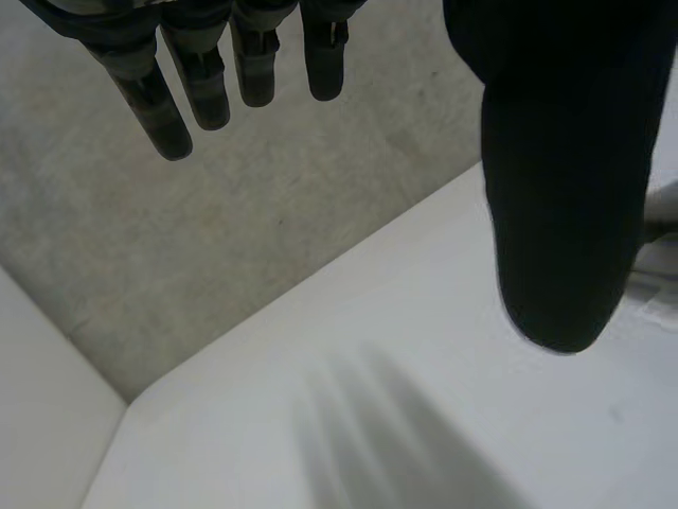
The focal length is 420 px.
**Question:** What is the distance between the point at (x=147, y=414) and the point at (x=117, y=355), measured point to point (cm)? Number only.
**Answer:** 13.2

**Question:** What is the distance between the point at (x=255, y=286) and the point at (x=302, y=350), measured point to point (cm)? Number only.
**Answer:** 23.1

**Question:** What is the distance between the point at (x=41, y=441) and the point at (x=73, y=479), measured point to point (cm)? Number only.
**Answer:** 5.4

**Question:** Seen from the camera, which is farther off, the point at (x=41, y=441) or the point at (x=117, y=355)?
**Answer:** point at (x=117, y=355)

